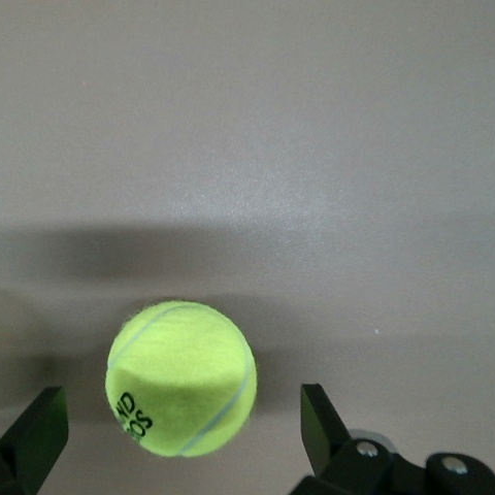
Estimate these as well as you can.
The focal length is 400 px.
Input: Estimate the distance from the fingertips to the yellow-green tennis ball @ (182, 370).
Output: Roughly 1.1 cm.
